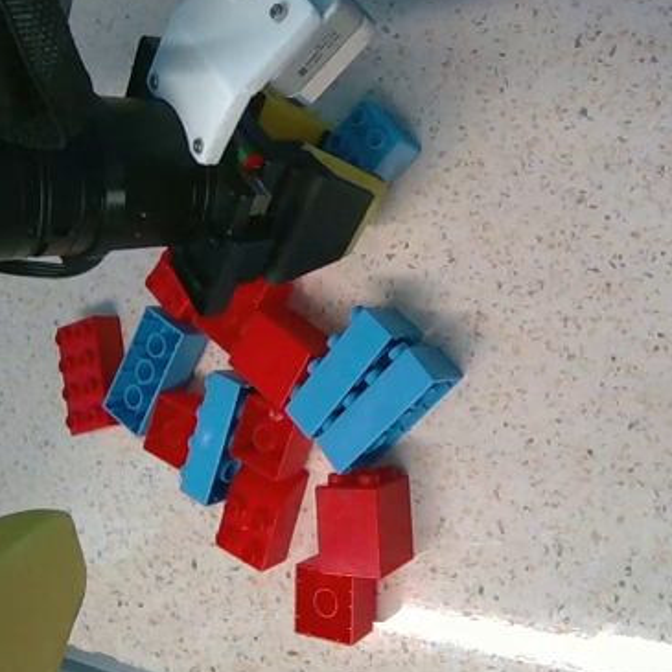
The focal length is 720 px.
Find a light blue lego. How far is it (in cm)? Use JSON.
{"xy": [208, 470], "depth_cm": 34.7}
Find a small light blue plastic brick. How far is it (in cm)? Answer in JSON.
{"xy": [162, 356], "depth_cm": 38.0}
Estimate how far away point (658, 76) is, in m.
0.298
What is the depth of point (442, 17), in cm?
34.4
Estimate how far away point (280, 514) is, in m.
0.346
